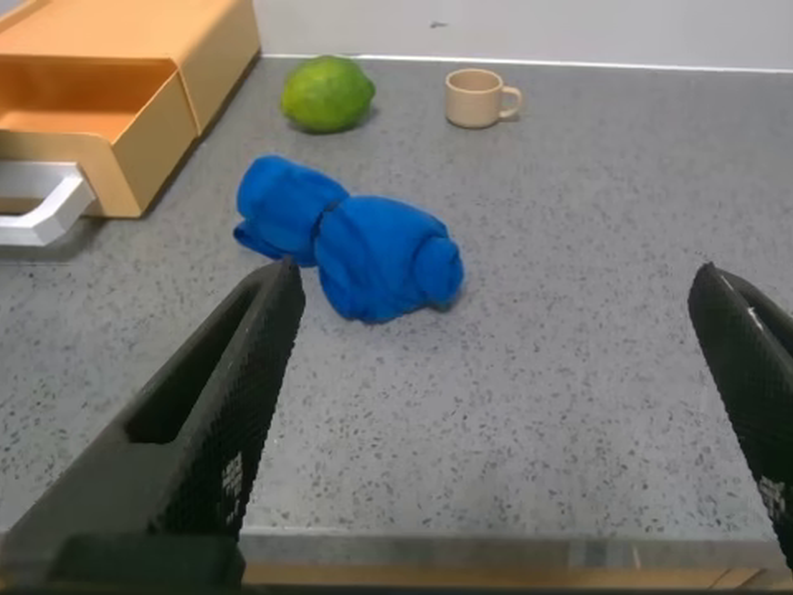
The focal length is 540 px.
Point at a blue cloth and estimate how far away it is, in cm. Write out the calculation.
Position in the image: (380, 247)
Edge pixels: (327, 296), (364, 197)
Span in pixels = sqrt((364 - 327)^2 + (296 - 197)^2) = 106 px
Actual span ≈ 6.7 cm
Depth = focal length * actual span / span in pixels = 540 * 6.7 / 106 = 34.1 cm
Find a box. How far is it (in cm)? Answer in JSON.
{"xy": [90, 81], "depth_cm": 46.7}
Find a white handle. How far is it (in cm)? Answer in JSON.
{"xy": [5, 179], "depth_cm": 37.6}
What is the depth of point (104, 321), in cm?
33.5
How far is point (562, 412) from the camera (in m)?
0.296
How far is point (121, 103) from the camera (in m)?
0.482
